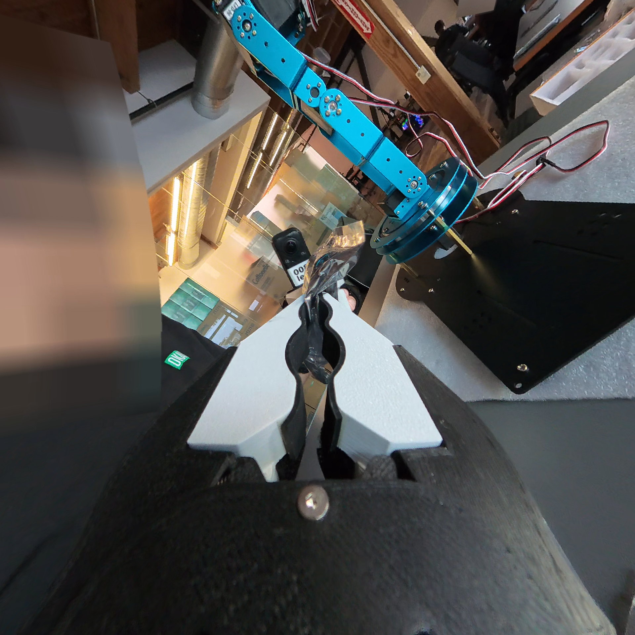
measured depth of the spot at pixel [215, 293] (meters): 2.47
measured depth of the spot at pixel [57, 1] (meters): 1.90
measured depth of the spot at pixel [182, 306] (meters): 2.29
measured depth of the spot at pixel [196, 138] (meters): 2.77
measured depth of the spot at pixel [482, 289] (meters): 0.23
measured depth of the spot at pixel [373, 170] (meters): 0.31
